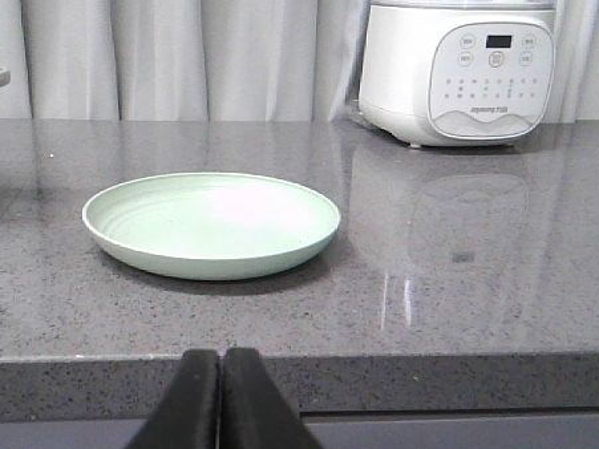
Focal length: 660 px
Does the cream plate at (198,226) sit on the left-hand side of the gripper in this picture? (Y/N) Y
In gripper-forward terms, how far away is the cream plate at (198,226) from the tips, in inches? Counting only the direction the gripper points, the cream plate at (198,226) is ahead of the jaw tips by 15.9 in.
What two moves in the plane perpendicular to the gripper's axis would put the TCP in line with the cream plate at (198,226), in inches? Aligning the claw with the cream plate at (198,226) in gripper coordinates takes 0.7 in left and 4.7 in down.
